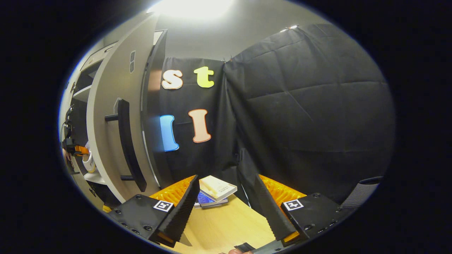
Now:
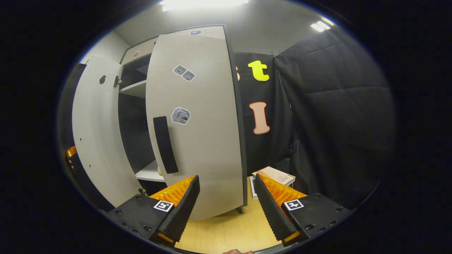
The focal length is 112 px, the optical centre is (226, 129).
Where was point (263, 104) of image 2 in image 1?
[204, 111]
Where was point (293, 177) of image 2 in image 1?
[234, 187]
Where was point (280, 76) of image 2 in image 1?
[226, 82]
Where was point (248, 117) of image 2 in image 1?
[186, 125]
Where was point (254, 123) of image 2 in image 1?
[194, 131]
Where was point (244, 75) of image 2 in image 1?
[187, 82]
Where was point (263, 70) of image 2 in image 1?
[209, 76]
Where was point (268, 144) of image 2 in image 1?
[211, 153]
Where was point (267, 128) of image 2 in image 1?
[208, 136]
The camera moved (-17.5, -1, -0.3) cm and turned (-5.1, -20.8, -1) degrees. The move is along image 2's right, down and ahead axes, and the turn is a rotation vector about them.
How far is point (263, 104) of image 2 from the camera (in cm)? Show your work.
Match in image 1: (204, 111)
Lens distortion: too large to triangulate
Depth ≈ 93.8 cm
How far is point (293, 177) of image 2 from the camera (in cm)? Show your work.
Match in image 1: (234, 187)
Lens distortion: too large to triangulate
Depth ≈ 56.1 cm
